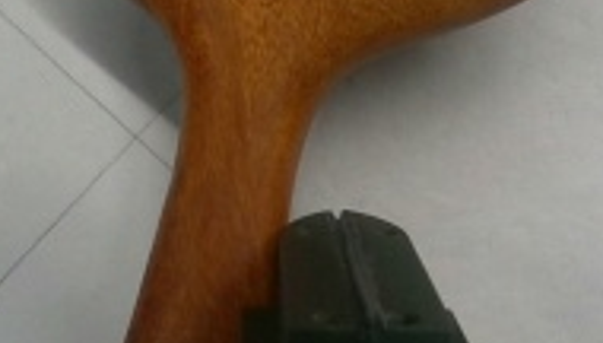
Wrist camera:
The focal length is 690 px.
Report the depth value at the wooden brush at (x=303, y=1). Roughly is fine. 8 cm
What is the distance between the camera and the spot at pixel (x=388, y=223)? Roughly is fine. 12 cm
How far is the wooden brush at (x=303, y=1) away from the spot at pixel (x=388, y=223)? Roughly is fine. 4 cm
